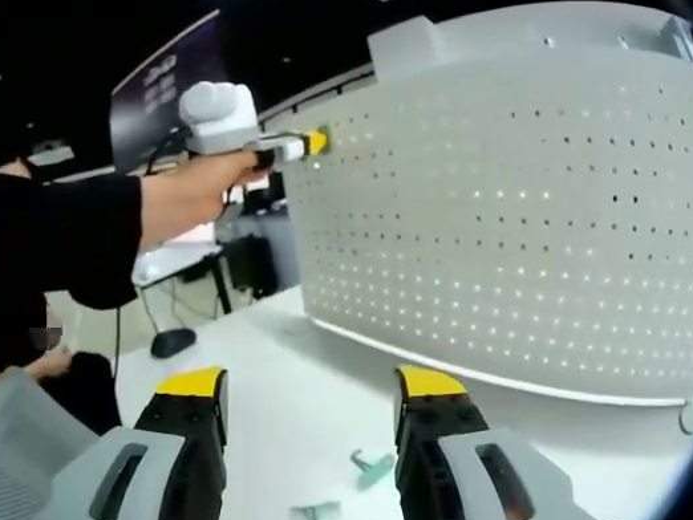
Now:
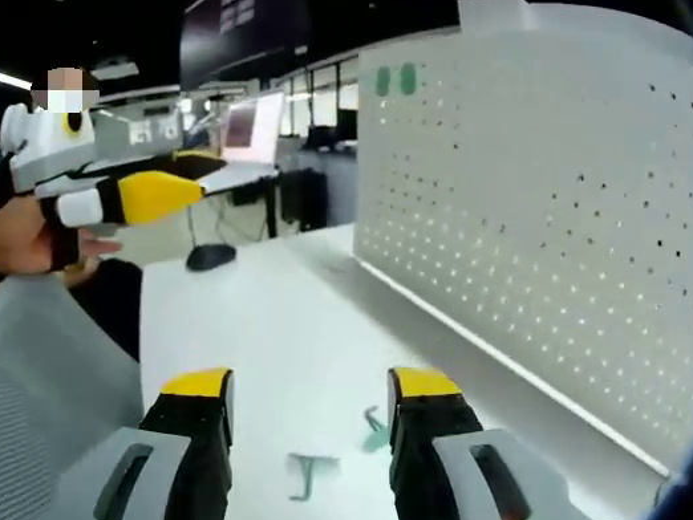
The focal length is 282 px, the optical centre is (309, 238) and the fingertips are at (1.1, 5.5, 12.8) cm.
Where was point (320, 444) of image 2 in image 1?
[318, 492]
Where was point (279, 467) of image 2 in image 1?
out of view
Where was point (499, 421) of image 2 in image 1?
[499, 422]
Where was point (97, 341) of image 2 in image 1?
[82, 437]
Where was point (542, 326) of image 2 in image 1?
[498, 335]
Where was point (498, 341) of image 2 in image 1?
[461, 360]
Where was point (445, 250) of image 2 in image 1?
[390, 292]
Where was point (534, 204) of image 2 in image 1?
[464, 227]
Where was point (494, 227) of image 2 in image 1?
[430, 261]
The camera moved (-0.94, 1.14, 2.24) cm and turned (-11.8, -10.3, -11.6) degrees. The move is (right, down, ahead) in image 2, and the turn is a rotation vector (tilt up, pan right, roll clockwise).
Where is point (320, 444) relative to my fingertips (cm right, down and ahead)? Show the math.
Same point in image 1: (318, 492)
Lens distortion: too large to triangulate
Estimated depth ≈ 19.6 cm
Right of the camera ≈ 0.9 cm
Down from the camera ≈ 17.8 cm
From the fingertips = (right, down, depth) - fingertips = (0.9, 17.8, 19.6) - (1.1, 5.5, 12.8) = (-0.2, 12.3, 6.8) cm
Would the fingertips close on that exact spot? no
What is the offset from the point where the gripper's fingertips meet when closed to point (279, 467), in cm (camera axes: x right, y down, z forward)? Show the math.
Same point in image 1: out of view, so can't triangulate
Estimated depth ≈ 17.3 cm
Right of the camera ≈ -2.5 cm
Down from the camera ≈ 18.8 cm
From the fingertips = (right, down, depth) - fingertips = (-2.5, 18.8, 17.3) - (1.1, 5.5, 12.8) = (-3.6, 13.3, 4.5) cm
Would the fingertips close on that exact spot? no
